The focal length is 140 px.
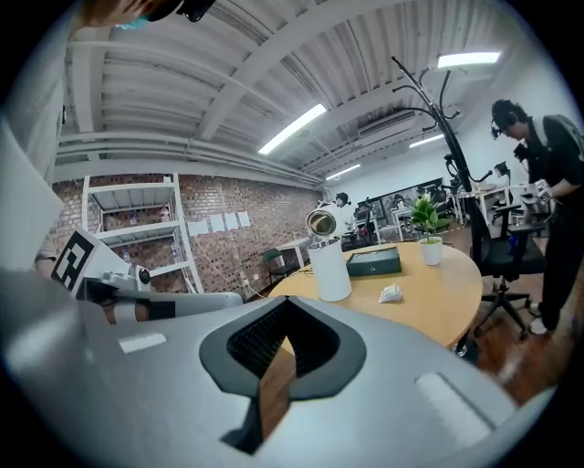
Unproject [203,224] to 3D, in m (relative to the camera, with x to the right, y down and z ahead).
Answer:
(-1.379, -0.070, 1.953)

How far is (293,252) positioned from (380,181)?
385.7 centimetres

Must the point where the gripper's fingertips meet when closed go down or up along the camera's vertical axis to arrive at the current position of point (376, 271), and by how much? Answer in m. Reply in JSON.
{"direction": "down", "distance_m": 0.143}

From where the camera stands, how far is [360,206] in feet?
15.68

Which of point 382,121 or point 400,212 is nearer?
point 382,121

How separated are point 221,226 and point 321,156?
3.40 m

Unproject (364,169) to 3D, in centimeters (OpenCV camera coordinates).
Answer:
(262.7, -212.0, 438.0)

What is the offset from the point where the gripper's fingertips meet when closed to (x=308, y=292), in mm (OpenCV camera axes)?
(92, 250, 518)

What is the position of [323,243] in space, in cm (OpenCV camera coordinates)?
(13.8, 6.2, 57.5)

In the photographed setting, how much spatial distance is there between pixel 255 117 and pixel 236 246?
2226 millimetres

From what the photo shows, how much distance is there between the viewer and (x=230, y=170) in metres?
2.53

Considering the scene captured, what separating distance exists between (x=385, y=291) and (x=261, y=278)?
8.163ft

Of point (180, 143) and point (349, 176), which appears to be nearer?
point (180, 143)

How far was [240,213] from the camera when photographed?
2.56 metres

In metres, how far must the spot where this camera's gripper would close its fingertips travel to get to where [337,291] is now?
0.45

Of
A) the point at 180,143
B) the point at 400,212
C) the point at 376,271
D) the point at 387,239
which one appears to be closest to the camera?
the point at 376,271

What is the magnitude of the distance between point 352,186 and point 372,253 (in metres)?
4.84

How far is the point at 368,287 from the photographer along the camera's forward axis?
492 mm

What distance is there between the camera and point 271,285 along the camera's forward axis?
2640 millimetres

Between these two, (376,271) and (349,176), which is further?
(349,176)

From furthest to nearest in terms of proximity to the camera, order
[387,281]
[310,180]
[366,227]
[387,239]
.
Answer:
1. [310,180]
2. [387,239]
3. [366,227]
4. [387,281]

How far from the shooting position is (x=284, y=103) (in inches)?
68.11

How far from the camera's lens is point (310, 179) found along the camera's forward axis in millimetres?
4556

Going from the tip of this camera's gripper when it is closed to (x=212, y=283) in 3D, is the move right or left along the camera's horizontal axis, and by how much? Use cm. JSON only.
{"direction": "left", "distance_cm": 119.3}

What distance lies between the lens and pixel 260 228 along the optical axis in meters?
2.88

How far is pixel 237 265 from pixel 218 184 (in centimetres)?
150.9

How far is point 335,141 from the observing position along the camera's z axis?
10.375 feet
